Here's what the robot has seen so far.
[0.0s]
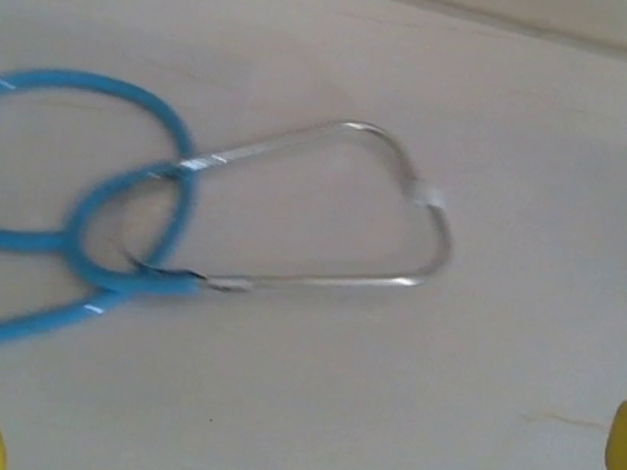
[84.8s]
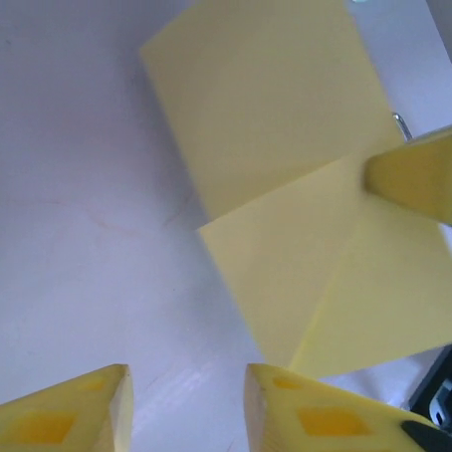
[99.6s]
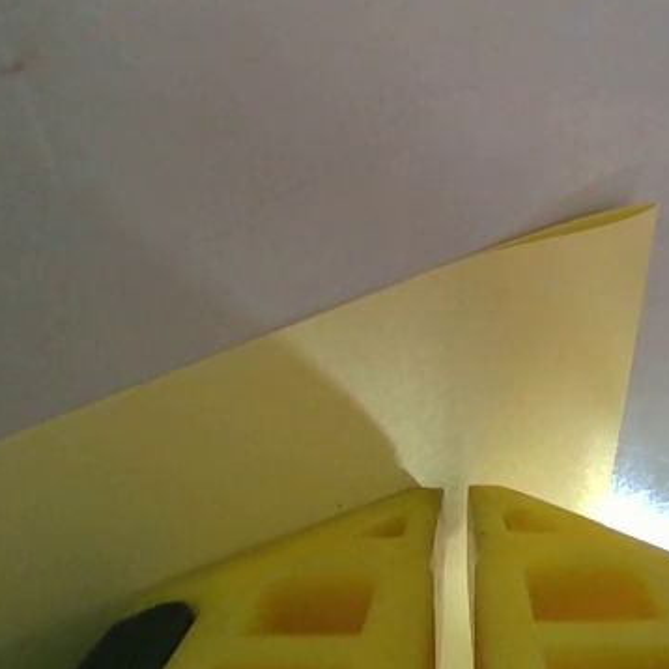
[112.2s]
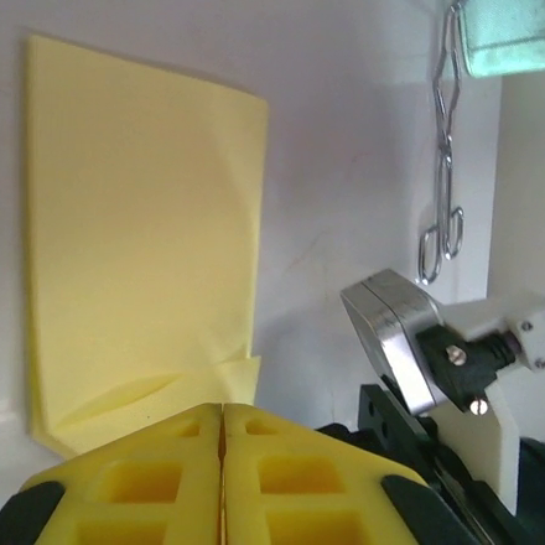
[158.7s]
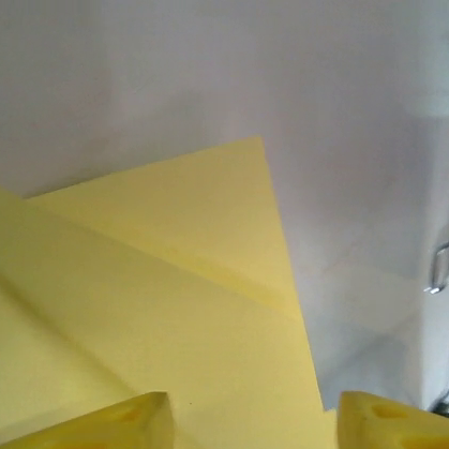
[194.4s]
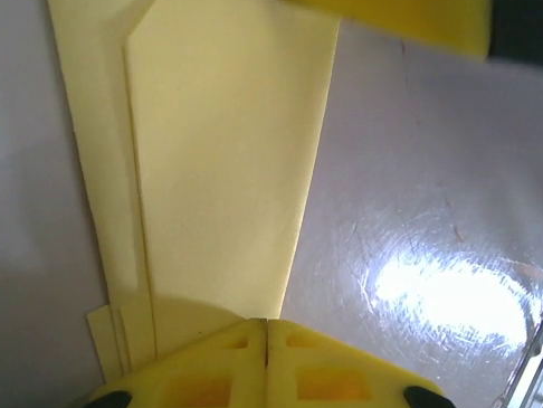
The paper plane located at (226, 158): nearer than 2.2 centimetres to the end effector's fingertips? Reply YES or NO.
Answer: NO
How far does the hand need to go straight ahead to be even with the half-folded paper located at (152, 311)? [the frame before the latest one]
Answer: around 4.6 centimetres
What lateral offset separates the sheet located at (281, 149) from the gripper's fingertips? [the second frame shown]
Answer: right 4.4 centimetres
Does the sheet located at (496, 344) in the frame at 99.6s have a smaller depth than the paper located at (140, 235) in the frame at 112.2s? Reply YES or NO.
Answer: YES
